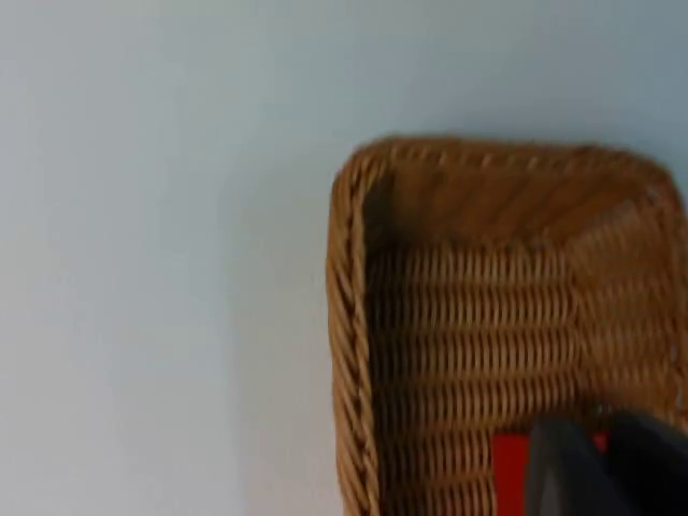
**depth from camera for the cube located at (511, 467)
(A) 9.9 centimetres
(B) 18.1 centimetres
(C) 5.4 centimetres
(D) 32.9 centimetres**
(D)

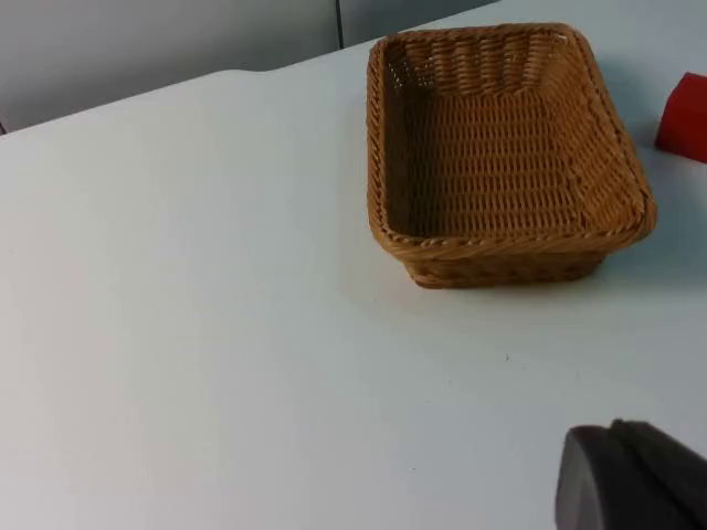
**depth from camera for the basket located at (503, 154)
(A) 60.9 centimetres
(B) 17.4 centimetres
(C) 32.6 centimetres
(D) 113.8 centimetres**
(A)

